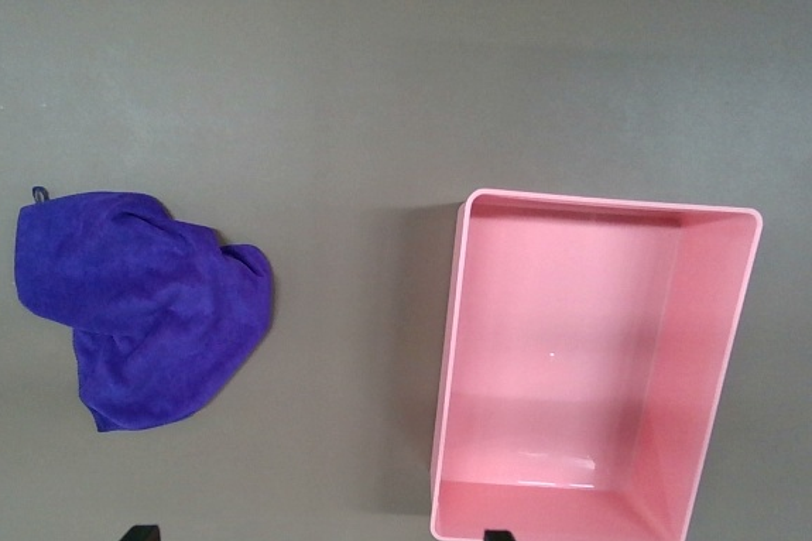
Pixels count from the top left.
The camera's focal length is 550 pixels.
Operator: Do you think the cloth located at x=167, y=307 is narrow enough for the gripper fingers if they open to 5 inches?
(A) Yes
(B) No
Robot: (B)
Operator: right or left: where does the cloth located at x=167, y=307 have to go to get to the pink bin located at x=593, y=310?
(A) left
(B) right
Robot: (B)
